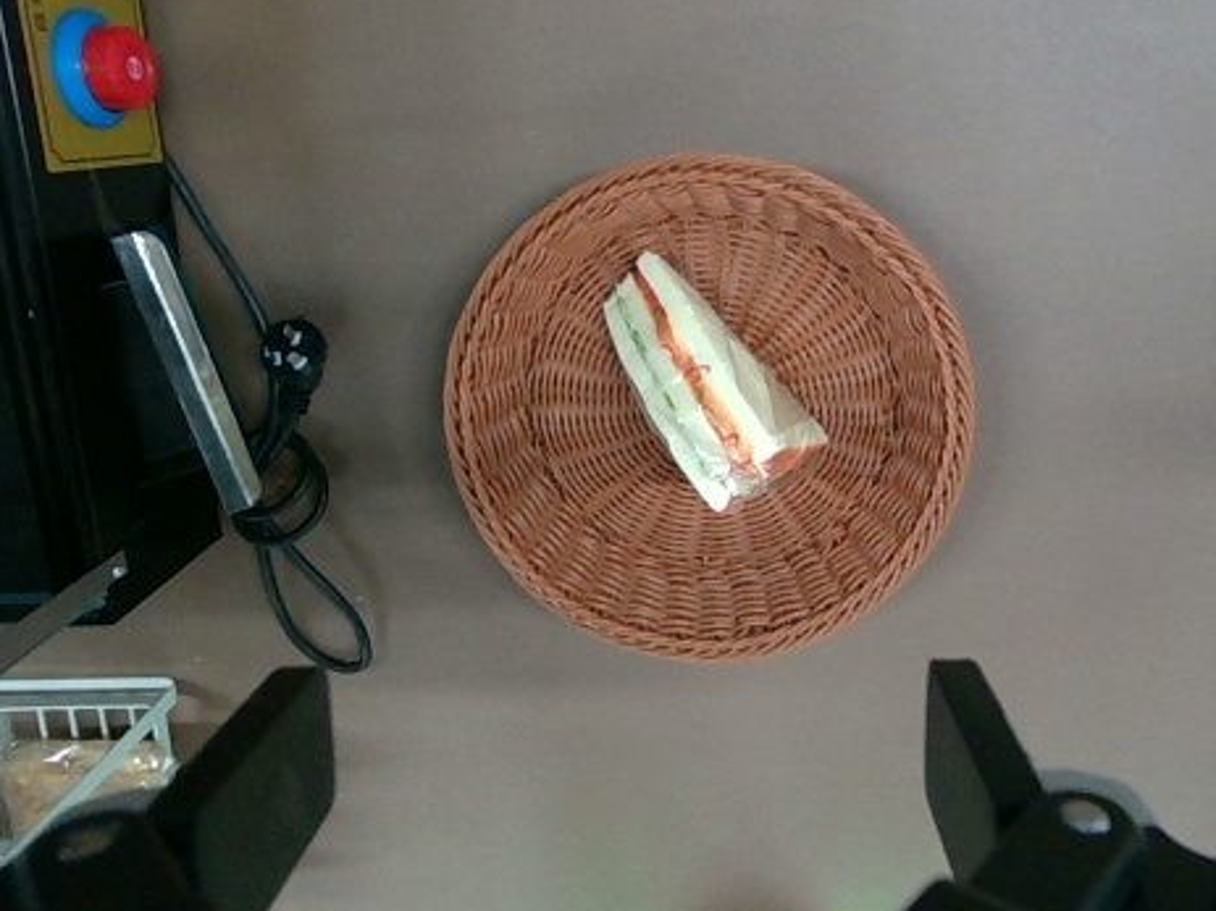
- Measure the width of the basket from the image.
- 29.2 centimetres
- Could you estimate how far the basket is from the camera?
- 59.6 centimetres
